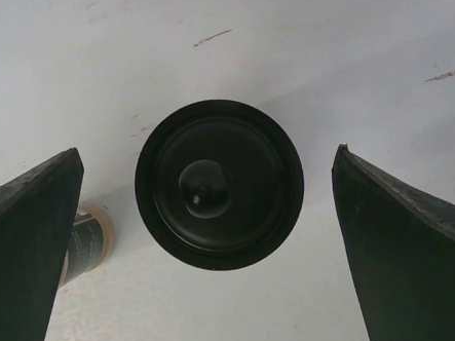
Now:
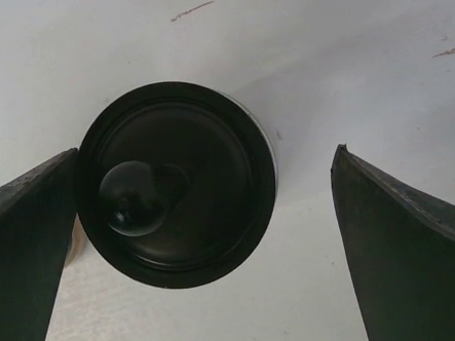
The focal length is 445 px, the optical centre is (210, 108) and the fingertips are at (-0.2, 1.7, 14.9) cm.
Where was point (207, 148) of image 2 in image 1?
[249, 154]
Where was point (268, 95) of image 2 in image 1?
[282, 112]
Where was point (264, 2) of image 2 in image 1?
[277, 31]
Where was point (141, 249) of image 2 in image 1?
[191, 237]
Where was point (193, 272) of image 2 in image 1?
[235, 256]
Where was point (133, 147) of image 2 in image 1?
[186, 153]
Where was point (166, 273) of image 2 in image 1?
[212, 258]
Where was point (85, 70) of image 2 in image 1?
[115, 89]
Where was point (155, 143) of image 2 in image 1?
[204, 150]
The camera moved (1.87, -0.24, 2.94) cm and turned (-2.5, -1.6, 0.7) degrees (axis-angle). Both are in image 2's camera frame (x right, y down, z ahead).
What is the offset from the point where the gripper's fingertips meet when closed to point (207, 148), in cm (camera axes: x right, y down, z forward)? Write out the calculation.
Match in image 1: (249, 154)
Lens distortion: small
Without the rotation = (249, 154) rotated by (2.5, 1.6, -0.7) degrees = (262, 134)
Parallax in x = 262 - 207 = 55 px
Pixels from centre = 262 - 210 = 52 px
Depth = (focal length × move right - pixels from centre × move ahead) / parallax = (445 × 1.87 - 52 × 2.94) / 55 = (832.15 - 152.88) / 55 = 679.27 / 55 = 12.4 cm
Right of the camera = (x - centre x) × depth / focal length = (207 - 210) × 12.4 / 445 = -0.1 cm
Down from the camera = (y - centre y) × depth / focal length = (148 - 108) × 12.4 / 445 = 1.1 cm
From the fingertips = (right, down, depth) - fingertips = (-0.1, 1.1, 12.4) - (-0.2, 1.7, 14.9) = (0.1, -0.6, -2.5) cm
Between the fingers? no
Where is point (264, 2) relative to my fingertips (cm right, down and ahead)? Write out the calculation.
Match in image 1: (277, 31)
Lens distortion: small
Without the rotation = (277, 31) rotated by (2.5, 1.6, -0.7) degrees = (289, 10)
Parallax in x = 289 - 264 = 25 px
Pixels from centre = 289 - 210 = 79 px
Depth = (focal length × move right - pixels from centre × move ahead) / parallax = (445 × 1.87 - 79 × 2.94) / 25 = (832.15 - 232.26) / 25 = 599.89 / 25 = 24.0 cm
Right of the camera = (x - centre x) × depth / focal length = (264 - 210) × 24.0 / 445 = 2.9 cm
Down from the camera = (y - centre y) × depth / focal length = (2 - 108) × 24.0 / 445 = -5.7 cm
From the fingertips = (right, down, depth) - fingertips = (2.9, -5.7, 24.0) - (-0.2, 1.7, 14.9) = (3.1, -7.4, 9.1) cm
Between the fingers? no
